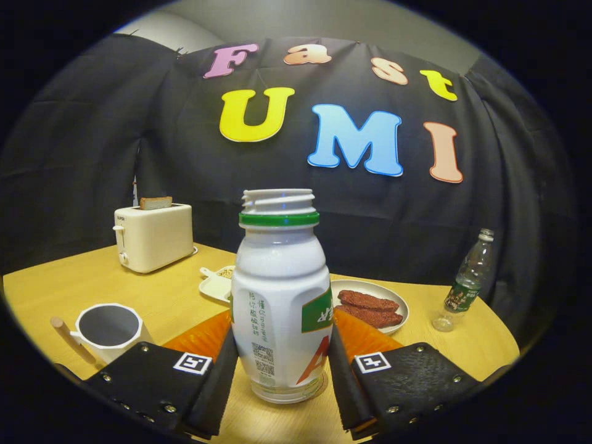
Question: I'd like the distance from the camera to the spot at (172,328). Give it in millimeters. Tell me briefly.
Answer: Seen from the camera, the spot at (172,328) lies at a depth of 207 millimeters.

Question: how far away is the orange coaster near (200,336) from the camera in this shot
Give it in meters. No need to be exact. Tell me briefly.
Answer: In this image, the depth of the orange coaster near (200,336) is roughly 0.09 meters.

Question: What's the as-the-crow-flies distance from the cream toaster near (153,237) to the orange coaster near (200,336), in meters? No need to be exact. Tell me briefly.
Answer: distance from the cream toaster near (153,237) to the orange coaster near (200,336) is roughly 0.39 meters

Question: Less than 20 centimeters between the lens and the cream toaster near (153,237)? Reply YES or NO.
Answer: NO

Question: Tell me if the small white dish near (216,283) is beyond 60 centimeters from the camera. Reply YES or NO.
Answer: NO

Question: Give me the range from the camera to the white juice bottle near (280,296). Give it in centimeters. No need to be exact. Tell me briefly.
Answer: The camera is separated from the white juice bottle near (280,296) by 8 centimeters.

